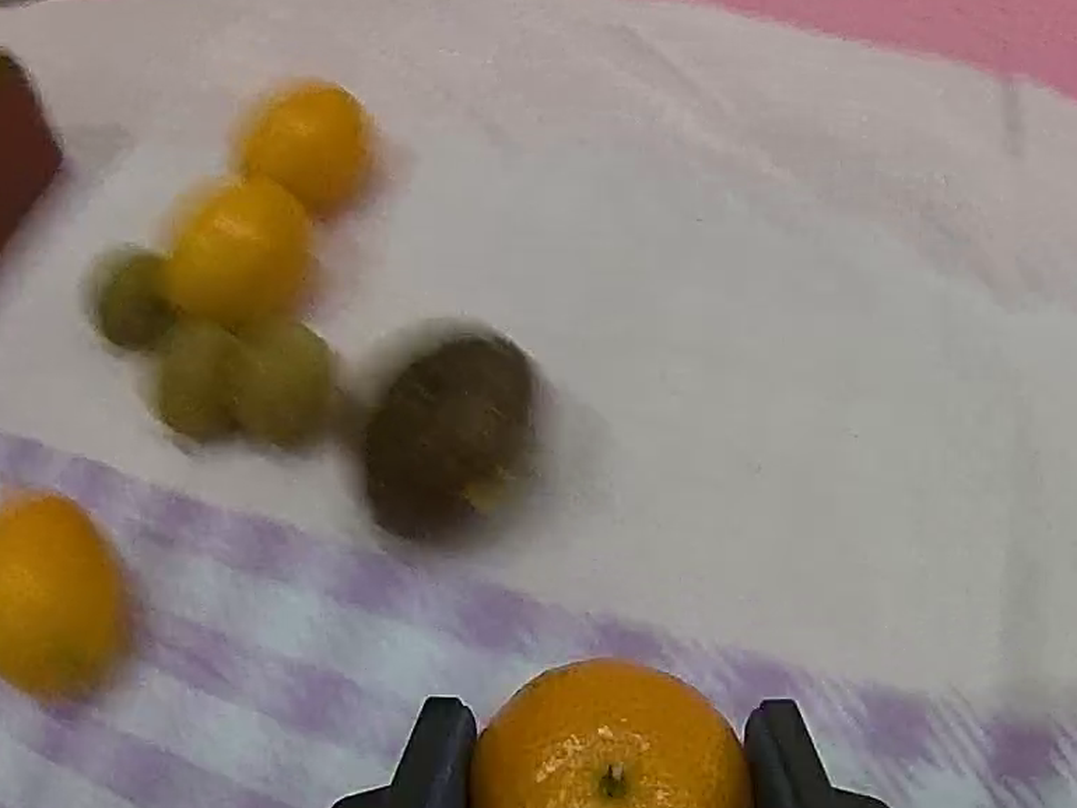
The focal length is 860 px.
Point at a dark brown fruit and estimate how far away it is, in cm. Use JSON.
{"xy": [453, 429], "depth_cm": 14.6}
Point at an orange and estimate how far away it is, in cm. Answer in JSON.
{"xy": [610, 796], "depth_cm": 9.8}
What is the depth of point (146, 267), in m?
0.18
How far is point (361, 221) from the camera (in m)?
0.22
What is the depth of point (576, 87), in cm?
24.8
